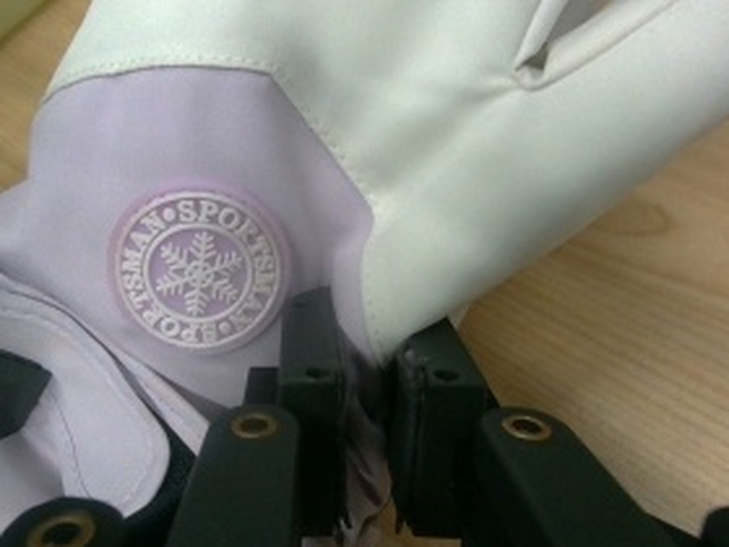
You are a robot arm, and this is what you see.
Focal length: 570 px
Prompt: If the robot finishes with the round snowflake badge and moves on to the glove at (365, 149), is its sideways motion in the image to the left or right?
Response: right

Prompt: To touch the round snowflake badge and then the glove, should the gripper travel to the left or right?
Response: right

